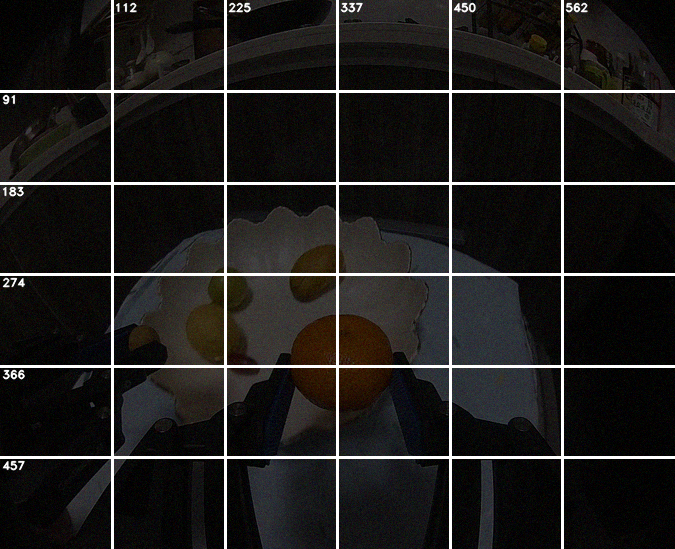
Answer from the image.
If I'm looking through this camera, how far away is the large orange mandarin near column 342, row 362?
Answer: 10 centimeters
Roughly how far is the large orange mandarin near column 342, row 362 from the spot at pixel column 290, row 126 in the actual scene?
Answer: 46 centimeters
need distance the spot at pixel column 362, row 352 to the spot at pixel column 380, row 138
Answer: 42 centimeters
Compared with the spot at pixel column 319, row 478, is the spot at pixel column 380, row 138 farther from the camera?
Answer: yes
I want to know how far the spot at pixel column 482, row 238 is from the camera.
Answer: 48 centimeters
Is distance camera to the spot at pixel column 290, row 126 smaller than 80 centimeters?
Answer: yes
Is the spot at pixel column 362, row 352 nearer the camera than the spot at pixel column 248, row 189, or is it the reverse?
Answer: the spot at pixel column 362, row 352
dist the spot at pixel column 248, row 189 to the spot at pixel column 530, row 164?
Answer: 58 centimeters
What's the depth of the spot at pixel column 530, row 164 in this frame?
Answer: 34 centimeters
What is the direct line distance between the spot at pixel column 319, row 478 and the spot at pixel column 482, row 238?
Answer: 51 centimeters
